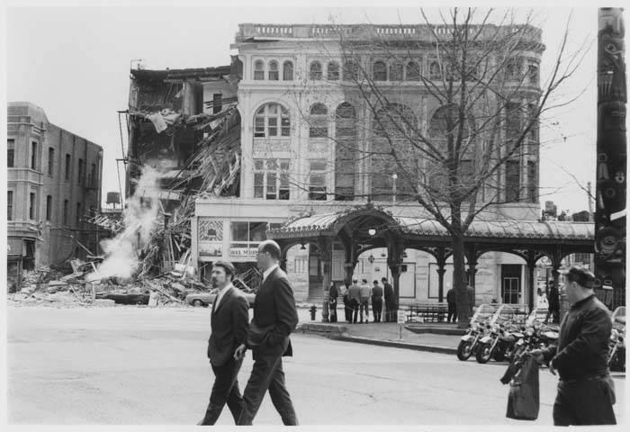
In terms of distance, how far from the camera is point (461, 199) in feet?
89.6

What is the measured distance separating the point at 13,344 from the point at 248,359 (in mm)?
5804

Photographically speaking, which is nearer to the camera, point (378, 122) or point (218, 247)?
point (378, 122)

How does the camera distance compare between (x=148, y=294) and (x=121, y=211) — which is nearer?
(x=148, y=294)

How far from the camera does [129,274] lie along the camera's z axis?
57.2 m

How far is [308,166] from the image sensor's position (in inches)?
2116

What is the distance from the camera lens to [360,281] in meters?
52.7

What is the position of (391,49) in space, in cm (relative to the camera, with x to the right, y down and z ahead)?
(246, -540, 3117)

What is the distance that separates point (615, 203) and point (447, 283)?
38095 millimetres

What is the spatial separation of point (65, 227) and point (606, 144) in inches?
1836

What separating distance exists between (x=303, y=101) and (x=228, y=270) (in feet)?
139

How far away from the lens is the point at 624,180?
16.1 meters

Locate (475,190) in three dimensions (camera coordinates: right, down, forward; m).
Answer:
(4.49, -0.72, 26.94)

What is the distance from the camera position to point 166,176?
61562 mm

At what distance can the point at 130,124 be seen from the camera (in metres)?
60.5

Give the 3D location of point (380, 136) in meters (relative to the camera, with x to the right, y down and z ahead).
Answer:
(2.05, -2.50, 30.20)

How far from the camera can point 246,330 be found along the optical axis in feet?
31.8

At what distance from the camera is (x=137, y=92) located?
61.3 m

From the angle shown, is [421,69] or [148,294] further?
[148,294]

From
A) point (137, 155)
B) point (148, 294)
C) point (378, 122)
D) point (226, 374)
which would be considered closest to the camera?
point (226, 374)

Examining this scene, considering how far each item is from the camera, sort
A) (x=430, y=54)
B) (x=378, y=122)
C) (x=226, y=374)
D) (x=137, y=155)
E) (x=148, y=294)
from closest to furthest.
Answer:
(x=226, y=374) < (x=378, y=122) < (x=430, y=54) < (x=148, y=294) < (x=137, y=155)

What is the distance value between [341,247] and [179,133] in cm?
2305

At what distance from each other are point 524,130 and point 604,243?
1136 centimetres
